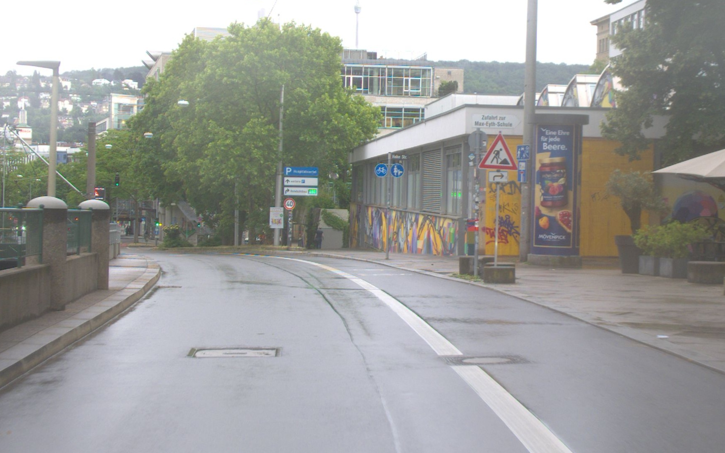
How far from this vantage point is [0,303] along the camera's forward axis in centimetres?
1393

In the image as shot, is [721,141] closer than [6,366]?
No

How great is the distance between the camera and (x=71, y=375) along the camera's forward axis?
494 inches

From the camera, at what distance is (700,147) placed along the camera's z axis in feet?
127

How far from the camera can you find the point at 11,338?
14.1m

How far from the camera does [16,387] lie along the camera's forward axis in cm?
1161

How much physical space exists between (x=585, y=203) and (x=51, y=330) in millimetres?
25747

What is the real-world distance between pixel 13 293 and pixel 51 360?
161cm

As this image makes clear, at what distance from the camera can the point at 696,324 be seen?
17670mm

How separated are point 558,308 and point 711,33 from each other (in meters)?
19.8

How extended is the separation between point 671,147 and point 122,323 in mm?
23487

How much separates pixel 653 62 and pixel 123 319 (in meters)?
23.3

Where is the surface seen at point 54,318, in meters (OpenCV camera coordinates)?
(-3.58, 1.07, 16.70)

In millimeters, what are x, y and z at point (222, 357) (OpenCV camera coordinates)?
(-1398, 1295, 14305)

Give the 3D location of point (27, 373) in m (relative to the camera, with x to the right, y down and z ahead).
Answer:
(-2.85, 1.24, 12.24)

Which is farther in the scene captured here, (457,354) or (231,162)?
(231,162)

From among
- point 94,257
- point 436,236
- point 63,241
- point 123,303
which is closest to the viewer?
point 63,241

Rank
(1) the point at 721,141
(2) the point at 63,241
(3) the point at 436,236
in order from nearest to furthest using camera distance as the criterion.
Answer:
(2) the point at 63,241, (1) the point at 721,141, (3) the point at 436,236

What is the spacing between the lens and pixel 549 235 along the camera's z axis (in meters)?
39.4

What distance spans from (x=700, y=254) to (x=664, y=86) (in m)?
9.41

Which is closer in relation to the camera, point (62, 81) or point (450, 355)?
point (450, 355)

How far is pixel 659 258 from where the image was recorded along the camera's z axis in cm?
3180

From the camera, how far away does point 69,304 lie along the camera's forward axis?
58.0ft
